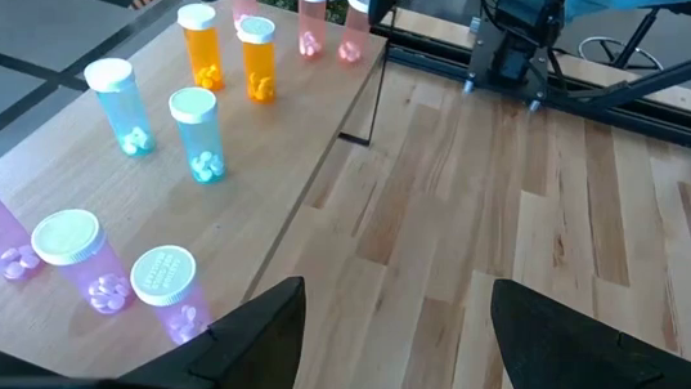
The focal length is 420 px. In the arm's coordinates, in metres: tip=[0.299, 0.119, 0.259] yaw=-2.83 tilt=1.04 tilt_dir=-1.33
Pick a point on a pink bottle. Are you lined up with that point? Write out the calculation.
Pink bottle: pixel (71, 244)
Spot straight below the gripper: below the image
Offset right in the image ≈ -0.135 m
Offset up in the image ≈ 0.054 m
Image right, in the arm's axes = (cos(yaw), sin(yaw)) = (cos(-2.83), sin(-2.83)) = (-0.952, -0.307)
Image up, in the arm's axes = (-sin(yaw), cos(yaw)) = (0.307, -0.952)
Move = offset right × image right + offset up × image up = -0.135 × (-0.952, -0.307) + 0.054 × (0.307, -0.952) = (0.145, -0.010) m
Goal = tip + move = (0.299, 0.119) + (0.145, -0.010) = (0.444, 0.109) m
Length of the move = √(0.145² + (-0.010)²) = 0.145 m
Lined up (within 0.02 m)? 0.145 ≥ 0.02, so no
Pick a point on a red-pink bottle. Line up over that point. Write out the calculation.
Red-pink bottle: pixel (308, 27)
Spot straight below the gripper: below the image
Offset right in the image ≈ -0.057 m
Offset up in the image ≈ 0.331 m
Image right, in the arm's axes = (cos(yaw), sin(yaw)) = (cos(-2.83), sin(-2.83)) = (-0.952, -0.307)
Image up, in the arm's axes = (-sin(yaw), cos(yaw)) = (0.307, -0.952)
Move = offset right × image right + offset up × image up = -0.057 × (-0.952, -0.307) + 0.331 × (0.307, -0.952) = (0.156, -0.298) m
Goal = tip + move = (0.299, 0.119) + (0.156, -0.298) = (0.455, -0.179) m
Length of the move = √(0.156² + (-0.298)²) = 0.336 m
Lined up to begin with (within 0.02 m)? 0.336 ≥ 0.02, so no
